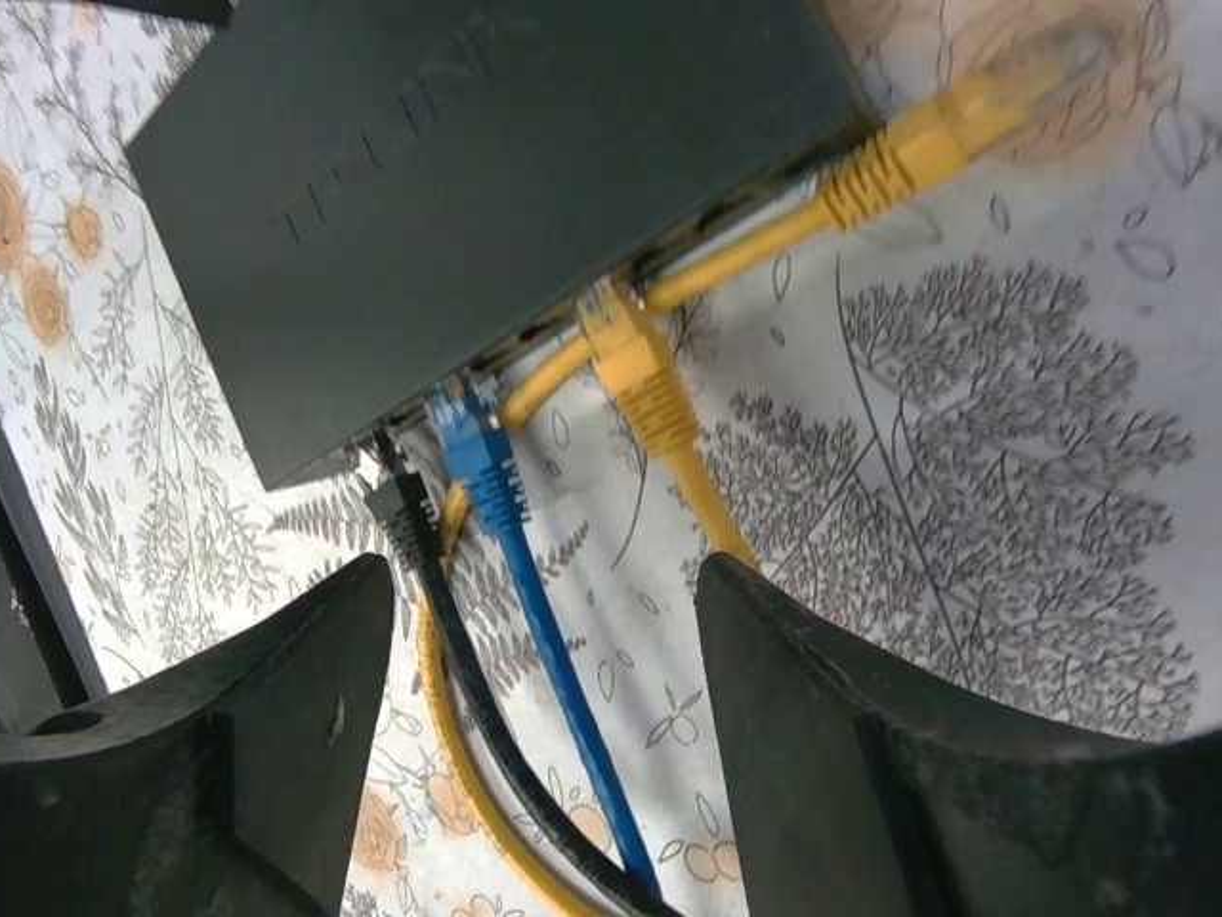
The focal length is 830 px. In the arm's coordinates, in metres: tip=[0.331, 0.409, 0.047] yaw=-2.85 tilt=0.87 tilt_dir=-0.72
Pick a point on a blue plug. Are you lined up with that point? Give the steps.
Blue plug: at (464, 449)
Spot straight below the gripper: (640, 524)
Offset right in the picture ≈ -0.035 m
Offset up in the picture ≈ 0.017 m
Picture right, in the arm's axes = (cos(yaw), sin(yaw)) = (cos(-2.85), sin(-2.85)) = (-0.958, -0.287)
Picture up, in the arm's axes = (-sin(yaw), cos(yaw)) = (0.287, -0.958)
Move = offset right × picture right + offset up × picture up = -0.035 × (-0.958, -0.287) + 0.017 × (0.287, -0.958) = (0.038, -0.006) m
Goal = tip + move = (0.331, 0.409) + (0.038, -0.006) = (0.369, 0.403) m
Distance to move = √(0.038² + (-0.006)²) = 0.038 m
Lined up (within 0.02 m)? 0.038 ≥ 0.02, so no
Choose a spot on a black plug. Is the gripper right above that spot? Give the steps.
Black plug: at (400, 512)
Spot straight below the gripper: (640, 524)
Offset right in the picture ≈ -0.055 m
Offset up in the picture ≈ 0.000 m
Picture right, in the arm's axes = (cos(yaw), sin(yaw)) = (cos(-2.85), sin(-2.85)) = (-0.958, -0.287)
Picture up, in the arm's axes = (-sin(yaw), cos(yaw)) = (0.287, -0.958)
Move = offset right × picture right + offset up × picture up = -0.055 × (-0.958, -0.287) + 0.000 × (0.287, -0.958) = (0.053, 0.016) m
Goal = tip + move = (0.331, 0.409) + (0.053, 0.016) = (0.384, 0.425) m
Distance to move = √(0.053² + 0.016²) = 0.055 m
Lined up (within 0.02 m)? 0.055 ≥ 0.02, so no
